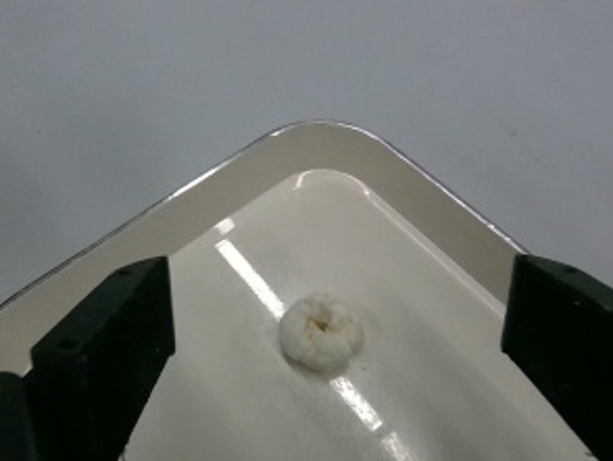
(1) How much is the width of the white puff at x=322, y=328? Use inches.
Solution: 0.9 in
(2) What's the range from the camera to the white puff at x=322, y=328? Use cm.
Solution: 12.5 cm
